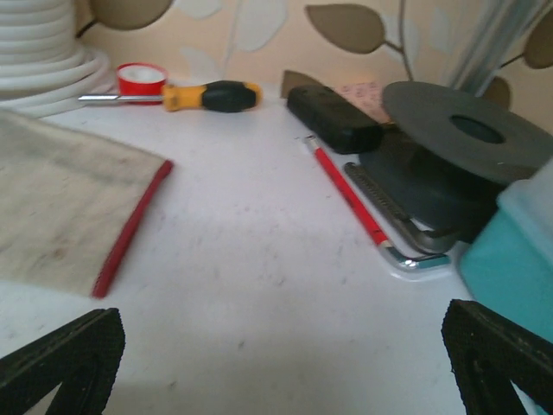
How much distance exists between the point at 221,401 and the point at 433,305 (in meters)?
0.160

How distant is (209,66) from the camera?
0.434m

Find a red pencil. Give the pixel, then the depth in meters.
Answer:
[345, 194], 0.306 meters

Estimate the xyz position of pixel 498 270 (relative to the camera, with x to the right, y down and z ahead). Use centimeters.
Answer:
(15.3, 4.4, 22.6)

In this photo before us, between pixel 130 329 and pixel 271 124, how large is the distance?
0.270 meters

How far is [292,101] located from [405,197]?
0.587 ft

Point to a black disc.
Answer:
[462, 130]

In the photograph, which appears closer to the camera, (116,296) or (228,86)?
(116,296)

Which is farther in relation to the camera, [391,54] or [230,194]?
[391,54]

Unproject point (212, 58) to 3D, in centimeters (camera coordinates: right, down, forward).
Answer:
(-7.8, -19.0, 42.9)

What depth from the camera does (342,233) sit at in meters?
0.273

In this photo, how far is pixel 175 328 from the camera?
0.186m

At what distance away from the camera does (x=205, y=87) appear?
1.168ft

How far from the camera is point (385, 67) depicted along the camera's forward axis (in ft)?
1.496

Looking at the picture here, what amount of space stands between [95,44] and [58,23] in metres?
0.116

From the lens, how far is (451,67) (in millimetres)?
464

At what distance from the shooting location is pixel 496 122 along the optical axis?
35.5 centimetres

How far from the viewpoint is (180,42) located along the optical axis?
414mm

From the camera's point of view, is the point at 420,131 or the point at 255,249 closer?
the point at 255,249
